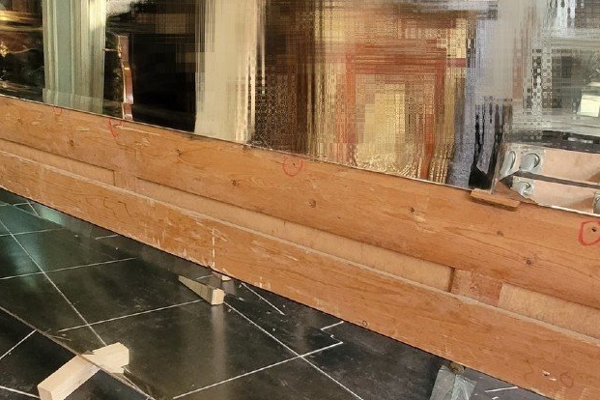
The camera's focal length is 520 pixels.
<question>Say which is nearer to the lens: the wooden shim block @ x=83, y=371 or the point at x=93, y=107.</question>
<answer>the point at x=93, y=107</answer>
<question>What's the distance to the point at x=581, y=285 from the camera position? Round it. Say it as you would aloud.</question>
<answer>fifty-six centimetres</answer>
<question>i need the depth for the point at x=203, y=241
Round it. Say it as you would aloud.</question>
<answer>eighty centimetres</answer>
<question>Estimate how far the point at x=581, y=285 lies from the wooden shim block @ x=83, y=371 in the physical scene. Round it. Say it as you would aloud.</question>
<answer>ninety-four centimetres</answer>
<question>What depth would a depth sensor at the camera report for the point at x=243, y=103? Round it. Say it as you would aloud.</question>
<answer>seventy-one centimetres</answer>
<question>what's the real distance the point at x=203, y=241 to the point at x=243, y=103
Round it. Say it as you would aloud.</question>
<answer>twenty-four centimetres</answer>
